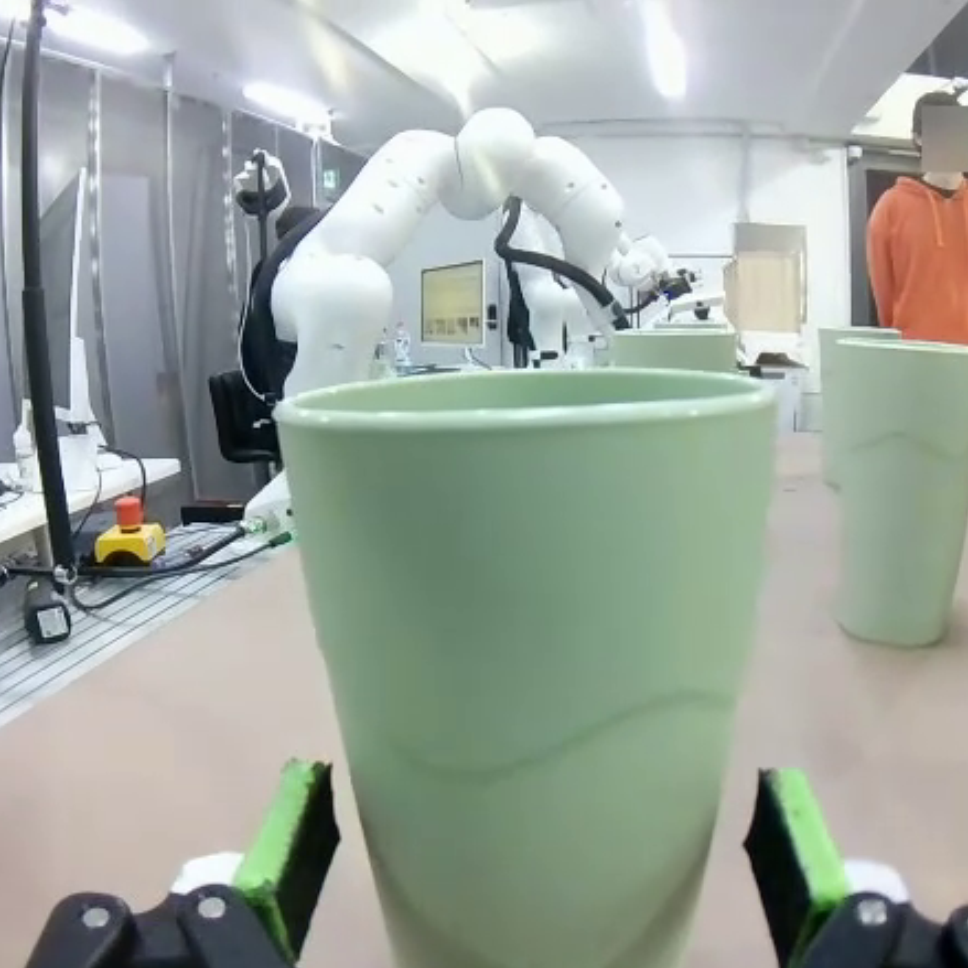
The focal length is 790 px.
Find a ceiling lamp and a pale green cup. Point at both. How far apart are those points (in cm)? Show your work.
Ceiling lamp: at (82, 25), depth ≈ 280.2 cm
Pale green cup: at (532, 543), depth ≈ 10.6 cm
Offset across the image ≈ 311.4 cm
Depth offset = 280.2 − 10.6 = 269.6 cm
Straight-line distance = √(offset across the image² + depth offset²) = √(311.4² + 269.6²) = 411.9 cm
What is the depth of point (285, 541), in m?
1.014
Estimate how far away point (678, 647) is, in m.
0.117
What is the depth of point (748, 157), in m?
5.369
